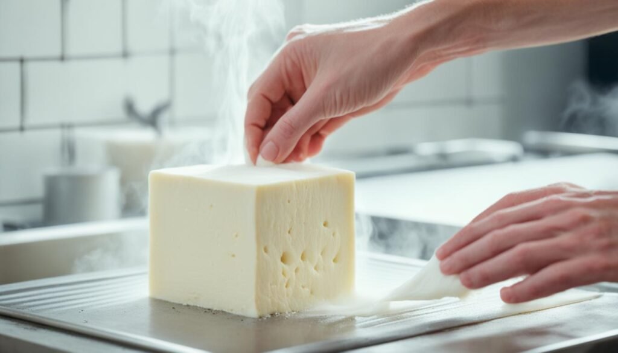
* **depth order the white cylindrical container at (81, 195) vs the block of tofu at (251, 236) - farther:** white cylindrical container
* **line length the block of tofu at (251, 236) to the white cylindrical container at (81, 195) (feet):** 1.9
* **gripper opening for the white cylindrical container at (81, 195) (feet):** 0.3
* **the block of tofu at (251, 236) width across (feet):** 0.4
